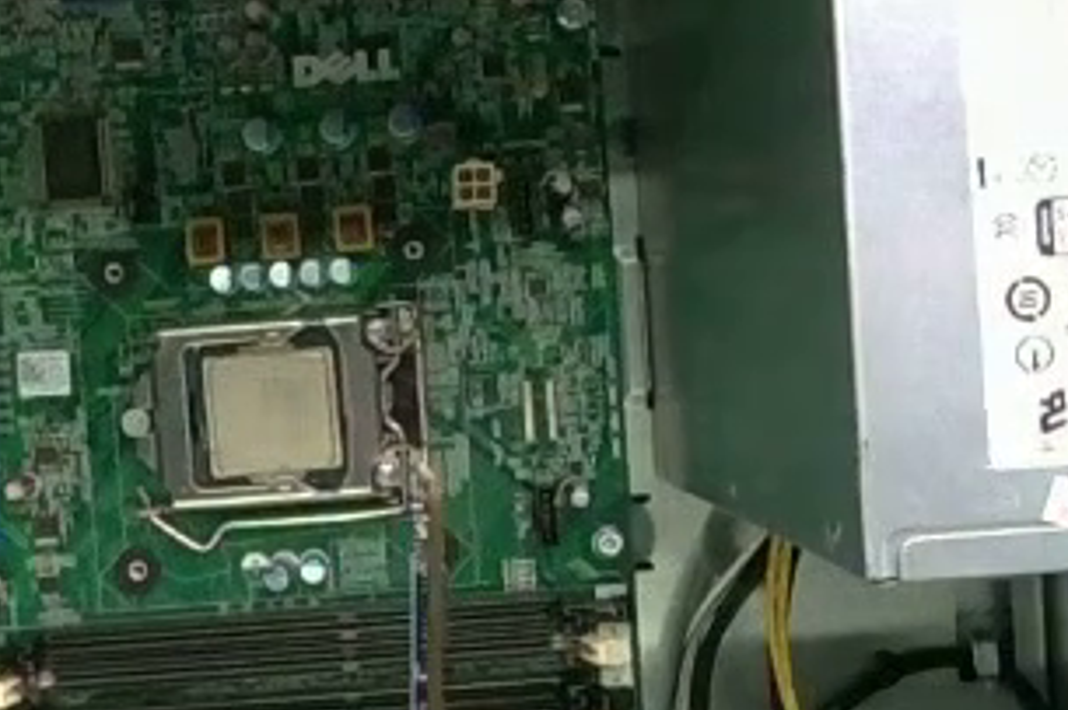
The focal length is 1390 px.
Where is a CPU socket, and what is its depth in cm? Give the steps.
Position in the image: (278, 414)
Edges: (155, 425), (420, 399)
Span in the image = √((420 − 155)² + (425 − 399)²) = 266 px
Physical span ≈ 6.6 cm
Distance = focal length × physical span / span in the image = 1390 × 6.6 / 266 = 34.5 cm
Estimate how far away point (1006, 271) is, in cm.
20.4
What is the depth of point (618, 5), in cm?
35.0
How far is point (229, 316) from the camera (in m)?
0.344
